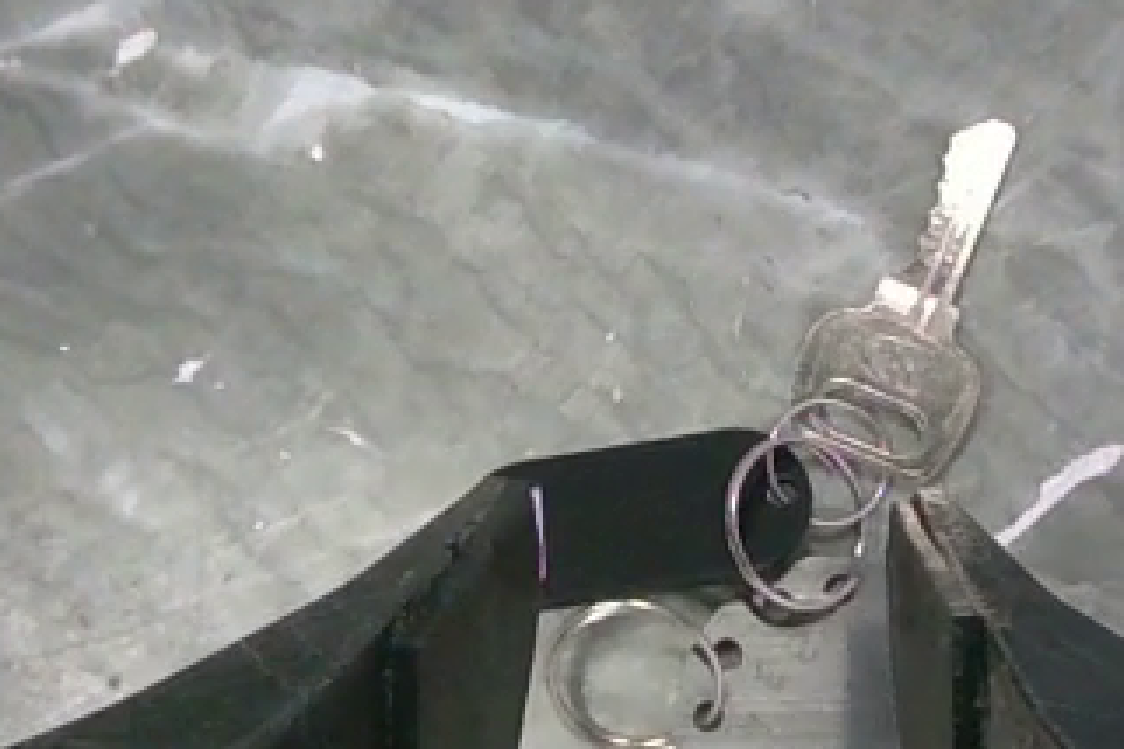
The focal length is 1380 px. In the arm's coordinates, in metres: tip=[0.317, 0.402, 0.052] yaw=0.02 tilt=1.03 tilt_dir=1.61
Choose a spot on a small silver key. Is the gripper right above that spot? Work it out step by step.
Small silver key: at (891, 383)
Where the gripper would land: (753, 512)
Gap right in the image ~ 0.019 m
Gap up in the image ~ 0.018 m
Image right, in the arm's axes = (cos(yaw), sin(yaw)) = (cos(0.02), sin(0.02)) = (1.000, 0.020)
Image up, in the arm's axes = (-sin(yaw), cos(yaw)) = (-0.020, 1.000)
Move = gap right * image right + gap up * image up = 0.019 * (1.000, 0.020) + 0.018 * (-0.020, 1.000) = (0.019, 0.018) m
Goal = tip + move = (0.317, 0.402) + (0.019, 0.018) = (0.336, 0.420) m
Distance to move = sqrt(0.019**2 + 0.018**2) = 0.026 m
Lined up (within 0.02 m)? 0.026 >= 0.02, so no
